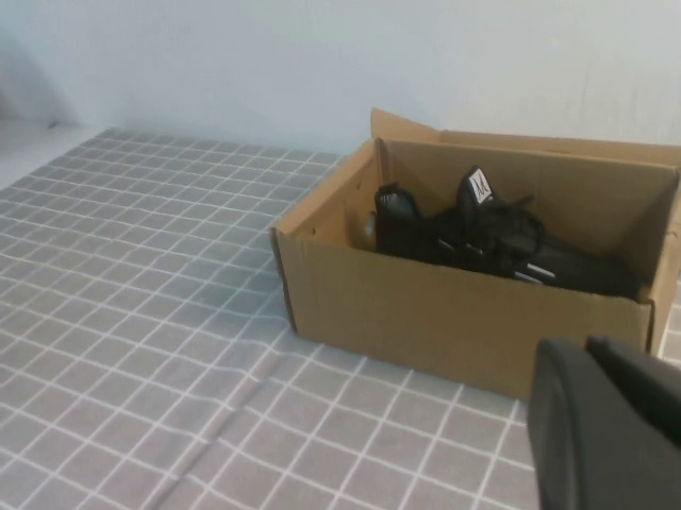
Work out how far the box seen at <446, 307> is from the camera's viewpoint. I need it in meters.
0.524 m.

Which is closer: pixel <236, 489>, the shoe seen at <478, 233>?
Pixel <236, 489>.

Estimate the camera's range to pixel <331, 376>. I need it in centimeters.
59.9 cm.

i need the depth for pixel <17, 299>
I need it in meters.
0.788 m.

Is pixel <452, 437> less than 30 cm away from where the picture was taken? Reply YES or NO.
NO.

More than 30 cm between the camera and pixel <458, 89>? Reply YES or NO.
YES.

